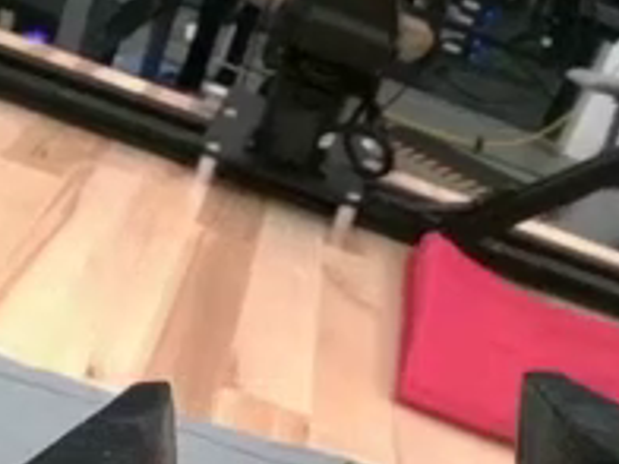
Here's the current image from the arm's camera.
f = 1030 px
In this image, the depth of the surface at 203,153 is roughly 29.7 inches.
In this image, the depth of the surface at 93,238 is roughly 23.0 inches.
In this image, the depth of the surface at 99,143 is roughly 29.0 inches.
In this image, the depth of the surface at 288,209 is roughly 29.7 inches.
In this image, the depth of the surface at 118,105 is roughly 31.3 inches.
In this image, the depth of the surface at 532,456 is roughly 4.0 inches.
